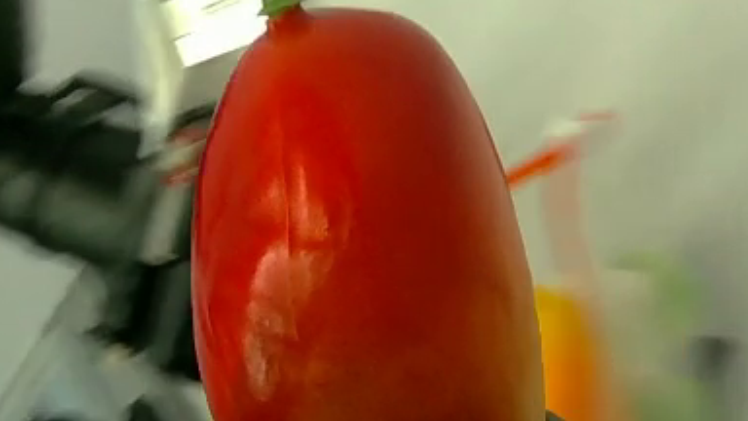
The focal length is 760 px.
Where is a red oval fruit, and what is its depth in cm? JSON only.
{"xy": [369, 342], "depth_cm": 9.9}
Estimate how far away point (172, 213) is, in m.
0.265
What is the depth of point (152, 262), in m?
0.275
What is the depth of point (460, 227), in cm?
10.2
